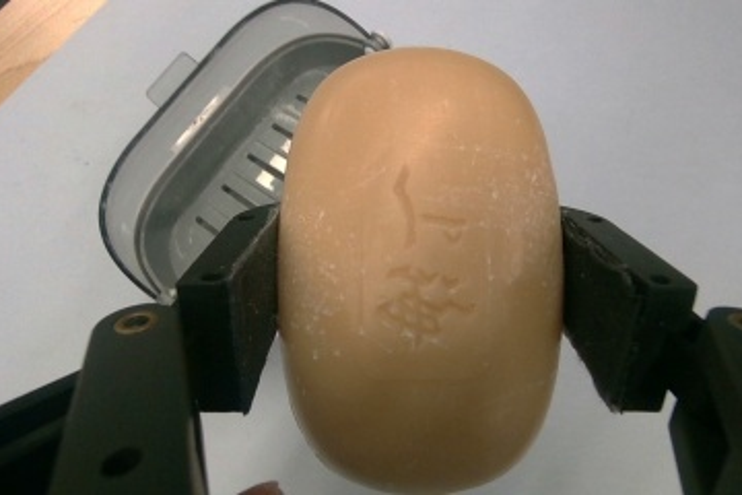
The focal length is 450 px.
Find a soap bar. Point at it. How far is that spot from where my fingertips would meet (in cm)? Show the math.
Where the fingertips would meet: pixel (407, 228), depth ≈ 10.8 cm
Soap bar: pixel (421, 262), depth ≈ 7.7 cm
Forward = object depth − fingertip depth = 7.7 − 10.8 = -3.1 cm
Right of the fingertips ≈ 0.1 cm
Down from the fingertips ≈ 0.7 cm
Distance = √(forward² + right² + down²) = √((-3.1)² + 0.1² + 0.7²) = 3.2 cm
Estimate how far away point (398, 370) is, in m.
0.077
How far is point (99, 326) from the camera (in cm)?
7.1
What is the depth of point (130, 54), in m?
0.222
